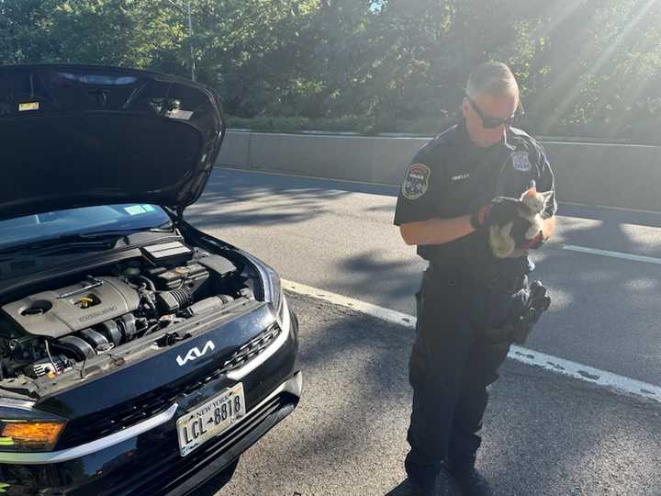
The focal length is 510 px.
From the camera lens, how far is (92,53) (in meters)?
32.8

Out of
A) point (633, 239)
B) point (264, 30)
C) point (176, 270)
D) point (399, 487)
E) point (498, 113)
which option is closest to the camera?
point (498, 113)

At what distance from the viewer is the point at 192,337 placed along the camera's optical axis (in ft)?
7.07

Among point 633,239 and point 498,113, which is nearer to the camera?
point 498,113

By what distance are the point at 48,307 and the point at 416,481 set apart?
1821 millimetres

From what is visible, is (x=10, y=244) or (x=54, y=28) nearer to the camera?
(x=10, y=244)

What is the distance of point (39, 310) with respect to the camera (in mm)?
2293

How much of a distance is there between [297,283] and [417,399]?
282 centimetres

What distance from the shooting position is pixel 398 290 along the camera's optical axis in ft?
15.6

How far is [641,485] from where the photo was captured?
2.35m

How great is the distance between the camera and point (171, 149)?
3094 mm

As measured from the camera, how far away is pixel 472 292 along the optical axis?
2.13 meters

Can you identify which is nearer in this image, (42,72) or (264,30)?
(42,72)

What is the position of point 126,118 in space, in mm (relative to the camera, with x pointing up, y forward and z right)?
(701, 2775, -1103)

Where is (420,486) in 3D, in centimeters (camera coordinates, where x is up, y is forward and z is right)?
(-105, 227, 40)

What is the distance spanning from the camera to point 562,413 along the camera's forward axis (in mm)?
2879

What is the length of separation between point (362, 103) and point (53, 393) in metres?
23.6

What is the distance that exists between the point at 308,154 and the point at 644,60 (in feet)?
33.1

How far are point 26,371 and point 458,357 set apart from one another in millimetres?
1749

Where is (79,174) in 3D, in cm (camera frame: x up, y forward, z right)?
(41, 288, -141)

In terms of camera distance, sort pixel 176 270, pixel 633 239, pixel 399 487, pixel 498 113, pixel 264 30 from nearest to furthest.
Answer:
pixel 498 113 → pixel 399 487 → pixel 176 270 → pixel 633 239 → pixel 264 30

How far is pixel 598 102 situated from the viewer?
15.3 m

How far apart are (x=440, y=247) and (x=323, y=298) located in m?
2.54
